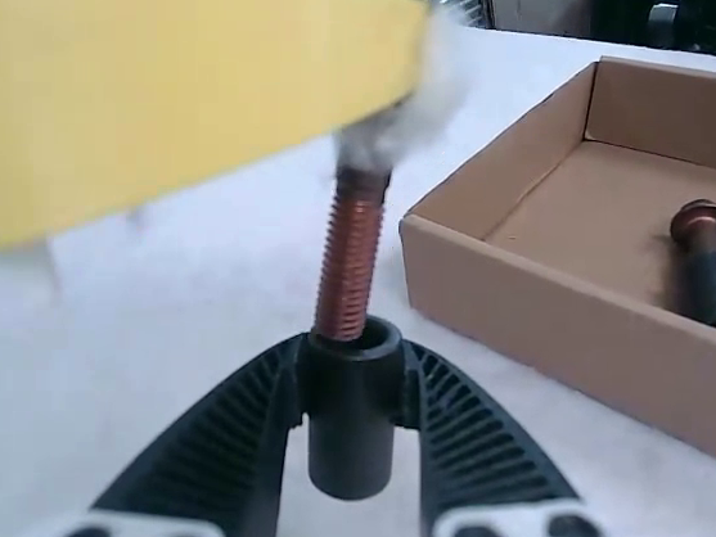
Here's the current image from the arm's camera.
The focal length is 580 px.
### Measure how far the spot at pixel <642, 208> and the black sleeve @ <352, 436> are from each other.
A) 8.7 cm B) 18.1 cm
B

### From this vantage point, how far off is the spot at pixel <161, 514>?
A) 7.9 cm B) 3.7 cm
A

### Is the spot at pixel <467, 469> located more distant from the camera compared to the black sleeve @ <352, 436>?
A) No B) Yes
A

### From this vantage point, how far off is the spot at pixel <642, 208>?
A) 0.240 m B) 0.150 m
A

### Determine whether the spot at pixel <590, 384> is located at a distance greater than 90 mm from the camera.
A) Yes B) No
A

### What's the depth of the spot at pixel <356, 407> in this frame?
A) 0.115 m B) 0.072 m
A

